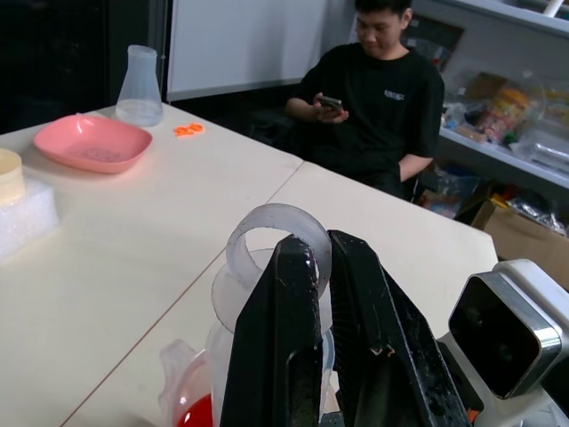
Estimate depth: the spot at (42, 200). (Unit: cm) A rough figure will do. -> 37
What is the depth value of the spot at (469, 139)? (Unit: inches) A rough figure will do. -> 56
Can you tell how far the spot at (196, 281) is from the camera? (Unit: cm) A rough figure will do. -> 39
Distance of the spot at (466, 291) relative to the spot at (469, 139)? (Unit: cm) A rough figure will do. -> 149
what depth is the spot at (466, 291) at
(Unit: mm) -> 163
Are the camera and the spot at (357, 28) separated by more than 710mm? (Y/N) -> Y.
